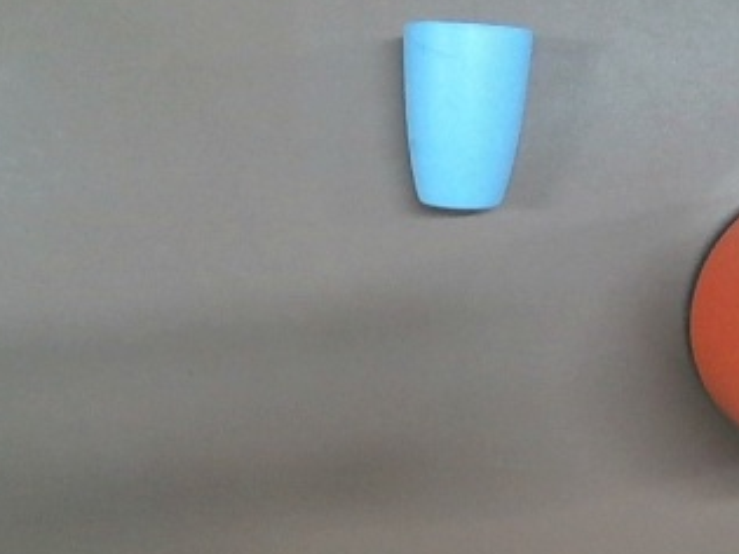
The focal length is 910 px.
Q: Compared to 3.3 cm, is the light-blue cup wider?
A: yes
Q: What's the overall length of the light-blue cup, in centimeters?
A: 10.8
